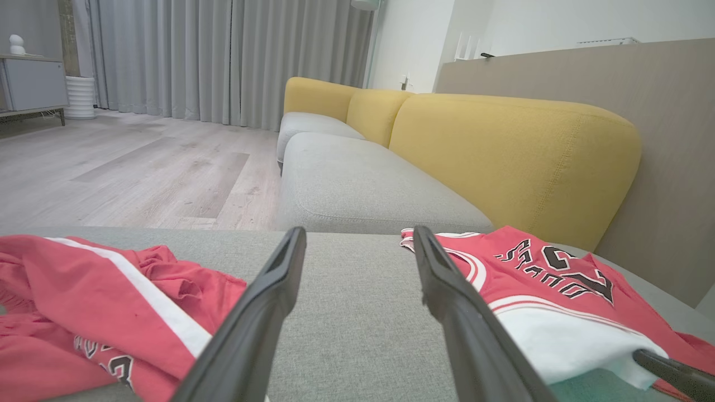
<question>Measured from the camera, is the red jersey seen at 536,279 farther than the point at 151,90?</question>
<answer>nope</answer>
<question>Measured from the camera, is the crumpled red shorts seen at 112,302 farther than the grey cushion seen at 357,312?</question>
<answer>nope</answer>
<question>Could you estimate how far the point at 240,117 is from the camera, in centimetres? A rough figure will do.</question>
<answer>The camera is 328 centimetres from the point at 240,117.</answer>
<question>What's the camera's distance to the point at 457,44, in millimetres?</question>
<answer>The camera is 1723 millimetres from the point at 457,44.</answer>
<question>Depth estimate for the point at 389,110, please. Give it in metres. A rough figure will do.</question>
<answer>Maybe 1.68 metres.</answer>
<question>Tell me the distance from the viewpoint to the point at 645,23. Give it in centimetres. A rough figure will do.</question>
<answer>I'd say 91 centimetres.</answer>
